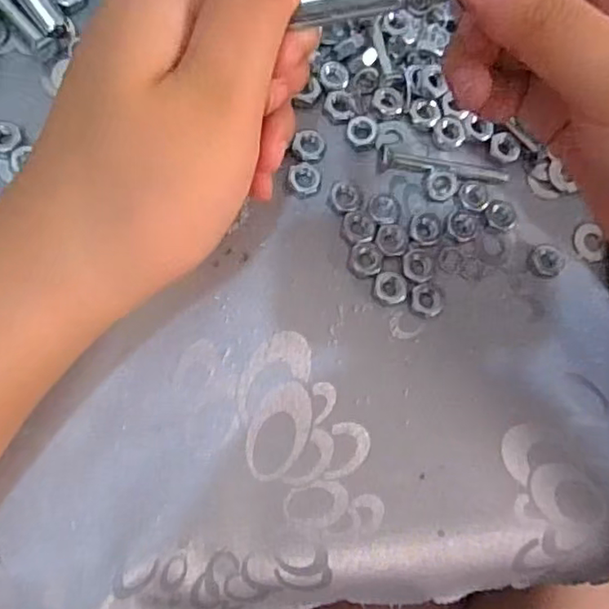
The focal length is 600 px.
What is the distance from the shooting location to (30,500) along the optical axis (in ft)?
0.665

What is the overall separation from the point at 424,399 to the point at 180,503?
0.098 meters

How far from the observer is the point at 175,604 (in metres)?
0.212

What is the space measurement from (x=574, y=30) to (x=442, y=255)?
4.22 inches

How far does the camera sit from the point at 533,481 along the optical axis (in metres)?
0.230

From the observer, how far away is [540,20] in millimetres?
149

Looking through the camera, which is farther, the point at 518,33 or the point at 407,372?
the point at 407,372

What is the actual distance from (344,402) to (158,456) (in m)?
0.070

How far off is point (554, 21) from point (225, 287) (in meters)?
0.138

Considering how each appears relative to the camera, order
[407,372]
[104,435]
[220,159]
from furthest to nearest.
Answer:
1. [407,372]
2. [104,435]
3. [220,159]

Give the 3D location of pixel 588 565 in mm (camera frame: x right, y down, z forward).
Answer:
(113, 103, 237)

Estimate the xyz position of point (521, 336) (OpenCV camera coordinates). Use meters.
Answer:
(0.088, 0.013, 0.244)

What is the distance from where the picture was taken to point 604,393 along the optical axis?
241mm

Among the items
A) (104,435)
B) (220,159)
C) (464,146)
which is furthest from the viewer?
(464,146)

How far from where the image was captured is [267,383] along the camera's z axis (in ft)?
0.735

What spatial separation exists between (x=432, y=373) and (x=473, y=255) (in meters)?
0.053

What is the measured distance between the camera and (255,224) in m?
0.236

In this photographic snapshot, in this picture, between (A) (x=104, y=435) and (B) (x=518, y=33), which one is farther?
(A) (x=104, y=435)

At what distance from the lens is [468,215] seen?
248 mm

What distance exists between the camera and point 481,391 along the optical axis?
0.773 feet

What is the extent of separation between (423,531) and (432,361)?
0.208ft

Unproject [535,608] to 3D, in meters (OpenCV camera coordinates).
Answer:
(0.142, 0.187, 0.368)
